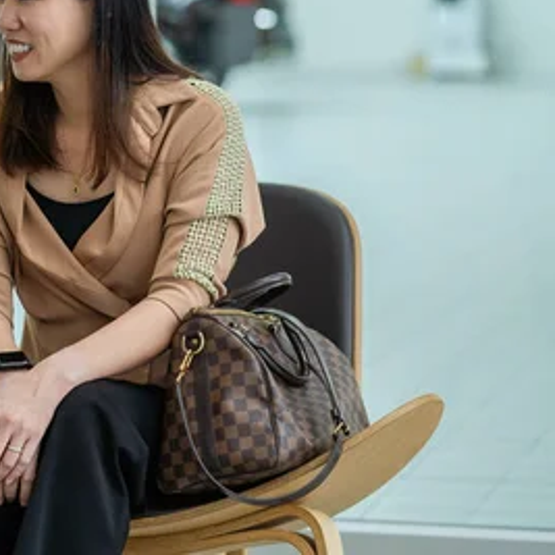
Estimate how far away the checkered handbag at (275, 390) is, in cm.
392.2
